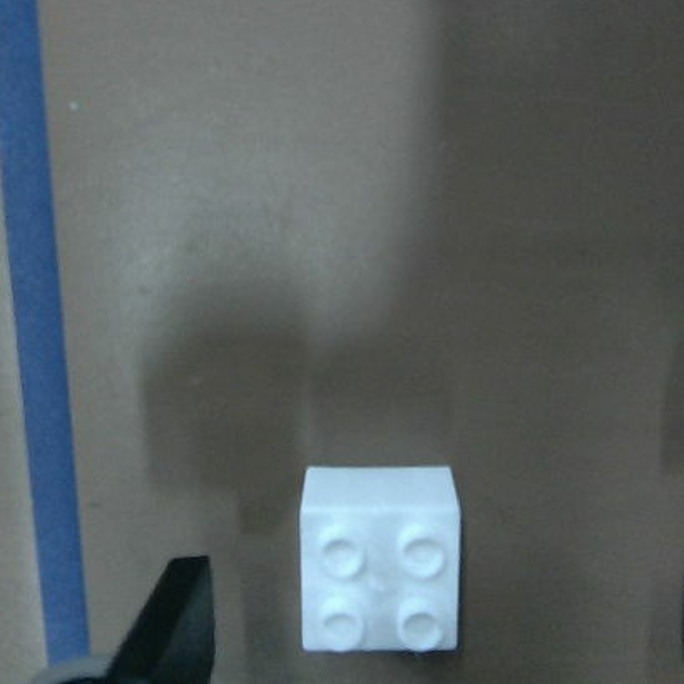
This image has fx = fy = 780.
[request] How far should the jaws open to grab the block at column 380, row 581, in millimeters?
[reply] Close to 33 millimeters.
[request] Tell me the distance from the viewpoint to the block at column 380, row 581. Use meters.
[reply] Somewhere near 0.163 meters.
